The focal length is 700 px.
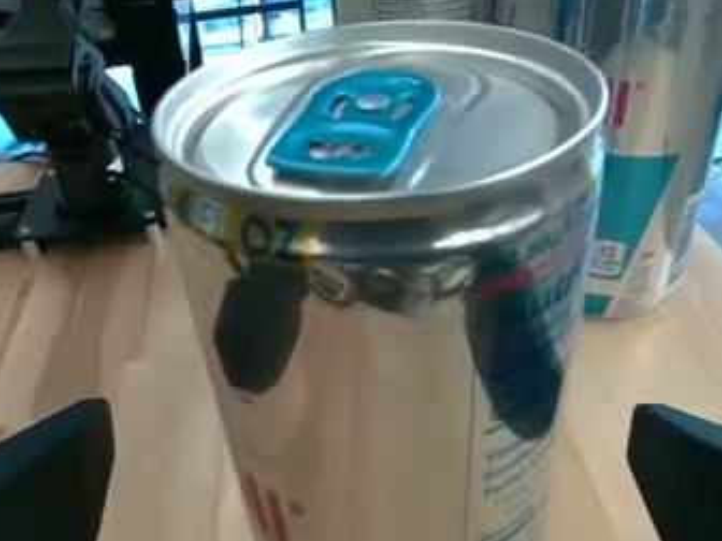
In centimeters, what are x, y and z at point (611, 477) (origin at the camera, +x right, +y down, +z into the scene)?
(7.0, 5.9, 19.7)

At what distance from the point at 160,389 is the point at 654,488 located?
39.0cm

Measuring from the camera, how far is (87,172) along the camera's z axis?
1.887 ft

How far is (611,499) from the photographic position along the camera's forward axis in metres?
0.191

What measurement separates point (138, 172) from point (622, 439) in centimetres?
49.6

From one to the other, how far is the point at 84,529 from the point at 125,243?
0.537m

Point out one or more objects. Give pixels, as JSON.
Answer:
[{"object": "blue-and-silver can", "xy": [374, 331]}]

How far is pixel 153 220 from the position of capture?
0.584 meters

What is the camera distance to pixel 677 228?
230mm

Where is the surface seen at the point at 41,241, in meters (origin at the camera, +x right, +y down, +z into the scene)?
(-0.272, -0.024, 0.579)

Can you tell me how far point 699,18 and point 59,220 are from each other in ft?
1.745

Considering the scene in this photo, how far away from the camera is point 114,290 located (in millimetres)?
541

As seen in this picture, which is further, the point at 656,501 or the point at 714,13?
the point at 714,13

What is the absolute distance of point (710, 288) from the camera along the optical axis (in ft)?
0.862

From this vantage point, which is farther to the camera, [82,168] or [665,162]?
[82,168]

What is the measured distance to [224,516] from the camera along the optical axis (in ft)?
1.191

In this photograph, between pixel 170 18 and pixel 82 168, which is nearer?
pixel 82 168

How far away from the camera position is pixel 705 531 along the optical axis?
0.293ft
